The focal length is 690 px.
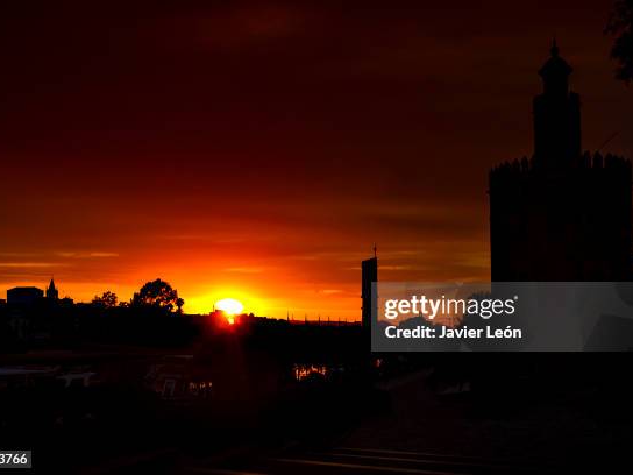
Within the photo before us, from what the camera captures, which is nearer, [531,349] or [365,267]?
[365,267]

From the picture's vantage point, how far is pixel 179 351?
71.4 feet

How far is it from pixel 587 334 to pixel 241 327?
29727 mm

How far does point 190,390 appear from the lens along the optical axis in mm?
35446

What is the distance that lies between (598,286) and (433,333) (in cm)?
1787

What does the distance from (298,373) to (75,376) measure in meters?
21.5

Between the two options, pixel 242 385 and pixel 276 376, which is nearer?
pixel 242 385

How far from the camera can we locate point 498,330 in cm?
5188

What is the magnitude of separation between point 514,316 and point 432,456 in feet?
152

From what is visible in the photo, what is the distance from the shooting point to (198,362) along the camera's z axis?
24.8 m

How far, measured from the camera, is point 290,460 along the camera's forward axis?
1089cm

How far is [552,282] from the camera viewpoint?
192 ft

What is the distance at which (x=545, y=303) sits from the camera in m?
57.3

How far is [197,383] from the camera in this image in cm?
3558

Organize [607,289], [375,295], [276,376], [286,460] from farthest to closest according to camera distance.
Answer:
[607,289], [375,295], [276,376], [286,460]

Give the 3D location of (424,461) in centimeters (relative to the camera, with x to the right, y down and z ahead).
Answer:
(179, 373, 1149)

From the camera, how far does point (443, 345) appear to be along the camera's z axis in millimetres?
41546

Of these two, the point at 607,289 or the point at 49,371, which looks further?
the point at 607,289

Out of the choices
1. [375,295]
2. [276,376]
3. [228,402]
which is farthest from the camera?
[375,295]

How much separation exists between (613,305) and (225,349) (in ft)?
105

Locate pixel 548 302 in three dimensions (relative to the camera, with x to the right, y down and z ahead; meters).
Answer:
(19.15, 5.33, 57.11)

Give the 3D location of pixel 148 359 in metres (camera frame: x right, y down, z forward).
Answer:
(-4.13, 2.98, 16.85)

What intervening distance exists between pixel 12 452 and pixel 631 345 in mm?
8496
